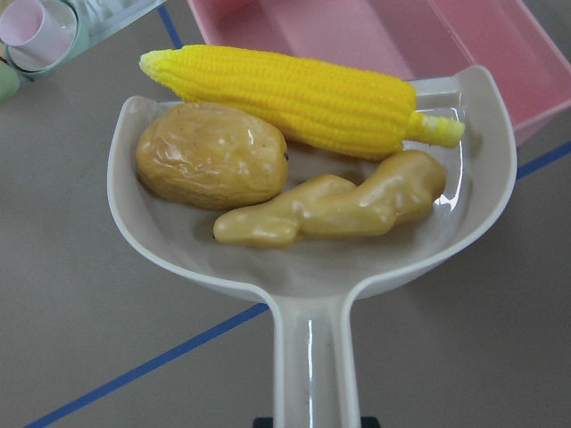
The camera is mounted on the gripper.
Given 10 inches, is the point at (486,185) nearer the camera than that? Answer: yes
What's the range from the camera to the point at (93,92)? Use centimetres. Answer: Roughly 50.6 centimetres from the viewpoint.
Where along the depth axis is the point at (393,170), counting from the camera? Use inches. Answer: Roughly 8.3 inches.
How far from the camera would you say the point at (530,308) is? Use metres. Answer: 0.361 metres or so.
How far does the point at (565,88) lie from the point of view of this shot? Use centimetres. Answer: I'd estimate 31.4 centimetres.
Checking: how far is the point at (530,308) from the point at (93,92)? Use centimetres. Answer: About 52.5 centimetres.
